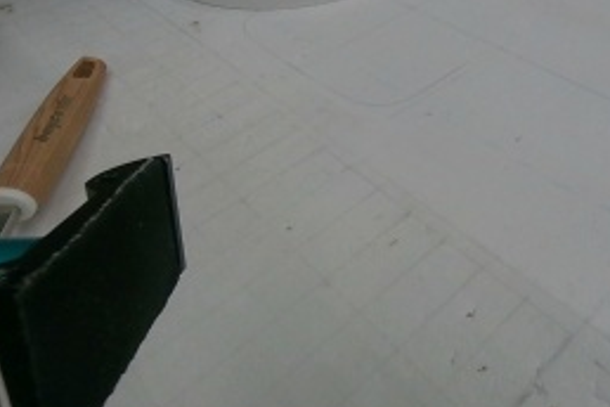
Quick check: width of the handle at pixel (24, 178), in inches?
0.9 inches.
